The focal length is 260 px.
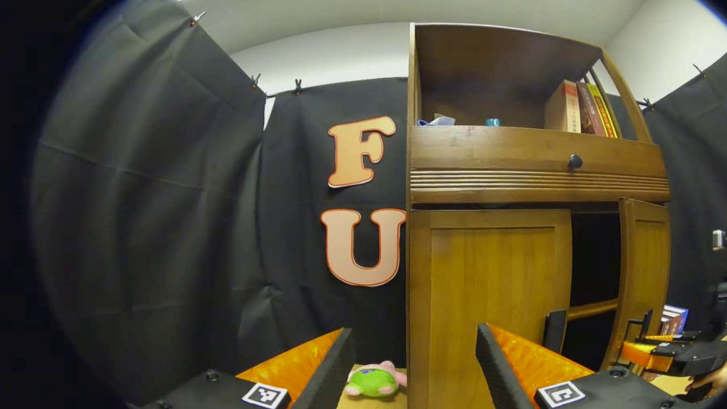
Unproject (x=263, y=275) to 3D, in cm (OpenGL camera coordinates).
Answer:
(-39.1, -29.4, -90.0)

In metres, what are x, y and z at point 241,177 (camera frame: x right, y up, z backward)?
(-0.468, 0.117, -0.909)

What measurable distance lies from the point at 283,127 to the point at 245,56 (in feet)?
6.36

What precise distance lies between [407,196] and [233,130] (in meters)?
0.81

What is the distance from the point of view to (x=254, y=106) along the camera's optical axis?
102.3 centimetres

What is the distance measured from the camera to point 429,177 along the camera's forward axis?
393mm

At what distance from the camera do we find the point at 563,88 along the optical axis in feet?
1.72

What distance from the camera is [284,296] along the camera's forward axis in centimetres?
92.5

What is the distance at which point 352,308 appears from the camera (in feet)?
3.03

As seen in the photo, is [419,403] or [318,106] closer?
[419,403]

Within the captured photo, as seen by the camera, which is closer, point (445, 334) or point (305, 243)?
point (445, 334)

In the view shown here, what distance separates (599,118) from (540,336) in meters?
0.66

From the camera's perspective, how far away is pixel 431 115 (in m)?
0.85

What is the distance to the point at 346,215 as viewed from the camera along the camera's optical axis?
37.80 inches

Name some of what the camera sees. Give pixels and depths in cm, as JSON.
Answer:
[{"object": "shoe cabinet", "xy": [536, 161], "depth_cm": 35.2}, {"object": "black handle", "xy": [555, 330], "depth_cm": 28.5}]

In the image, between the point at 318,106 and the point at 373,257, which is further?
the point at 318,106

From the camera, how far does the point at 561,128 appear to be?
0.54 m

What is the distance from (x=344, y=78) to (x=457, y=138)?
1.06 metres
